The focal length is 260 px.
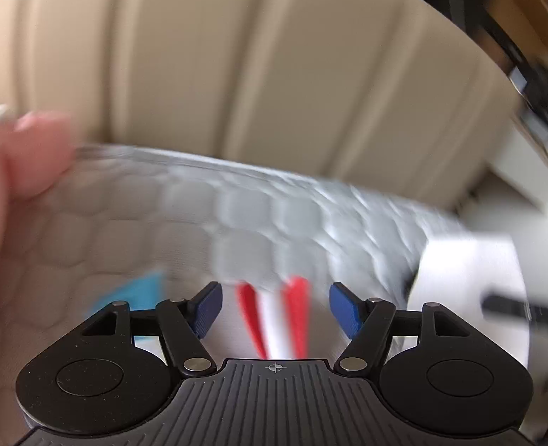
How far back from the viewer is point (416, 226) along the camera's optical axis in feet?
1.376

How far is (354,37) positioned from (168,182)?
300 mm

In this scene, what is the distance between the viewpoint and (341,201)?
39.1 centimetres

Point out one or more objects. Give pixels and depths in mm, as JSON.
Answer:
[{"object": "white foam rocket", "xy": [274, 318], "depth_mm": 244}]

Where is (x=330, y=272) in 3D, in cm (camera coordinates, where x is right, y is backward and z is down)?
(6.6, -30.4, 5.9)

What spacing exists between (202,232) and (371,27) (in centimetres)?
32.8

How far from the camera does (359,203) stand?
15.87 inches

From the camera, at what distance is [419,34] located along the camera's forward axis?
249 millimetres

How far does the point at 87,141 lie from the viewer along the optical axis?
1.048ft

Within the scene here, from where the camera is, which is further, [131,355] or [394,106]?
[394,106]

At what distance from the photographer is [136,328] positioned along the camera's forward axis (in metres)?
0.081

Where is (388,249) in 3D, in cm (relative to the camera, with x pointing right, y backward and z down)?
(16.6, -35.9, 3.9)

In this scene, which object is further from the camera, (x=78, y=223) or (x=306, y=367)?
(x=78, y=223)

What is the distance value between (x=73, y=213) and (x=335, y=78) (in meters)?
0.367

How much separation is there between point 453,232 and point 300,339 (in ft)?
1.352

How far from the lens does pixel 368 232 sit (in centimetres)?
36.7

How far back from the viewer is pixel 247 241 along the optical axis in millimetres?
297

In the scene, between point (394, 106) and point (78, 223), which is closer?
point (78, 223)
